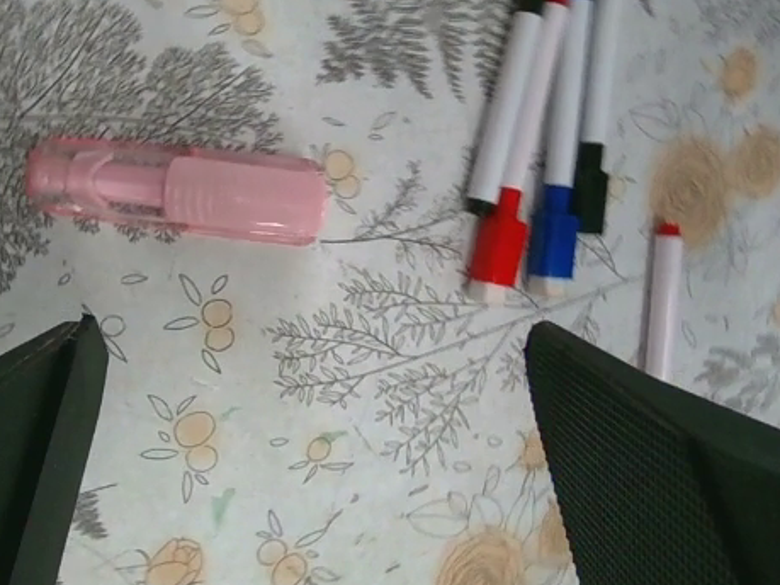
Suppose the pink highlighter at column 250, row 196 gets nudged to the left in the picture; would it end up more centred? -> no
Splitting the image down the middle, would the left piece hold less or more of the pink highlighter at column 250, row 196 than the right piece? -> more
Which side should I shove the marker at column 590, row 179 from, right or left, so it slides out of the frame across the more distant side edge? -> right
